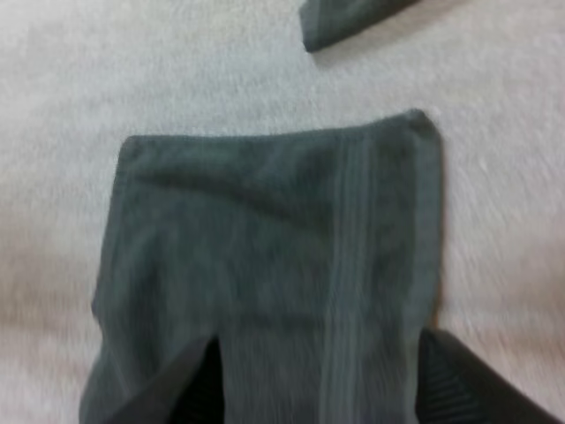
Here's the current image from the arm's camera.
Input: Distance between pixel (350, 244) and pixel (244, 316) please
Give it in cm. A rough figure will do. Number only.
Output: 10
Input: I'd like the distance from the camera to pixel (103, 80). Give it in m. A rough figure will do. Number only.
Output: 0.56
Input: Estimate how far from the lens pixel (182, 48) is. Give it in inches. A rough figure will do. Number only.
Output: 20
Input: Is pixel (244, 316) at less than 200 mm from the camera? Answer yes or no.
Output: no
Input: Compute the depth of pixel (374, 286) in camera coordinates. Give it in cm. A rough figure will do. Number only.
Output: 37
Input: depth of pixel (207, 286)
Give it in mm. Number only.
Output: 440
